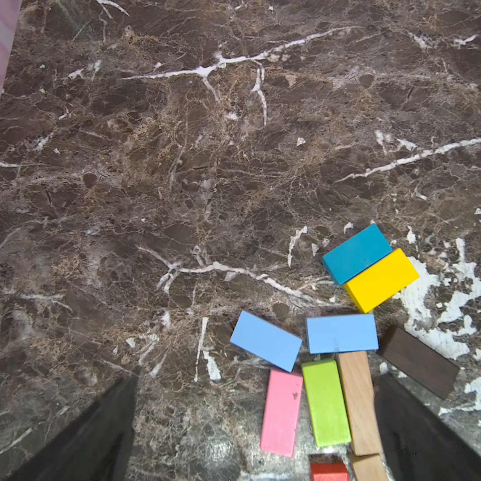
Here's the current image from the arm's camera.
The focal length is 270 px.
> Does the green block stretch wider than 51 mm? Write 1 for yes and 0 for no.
0
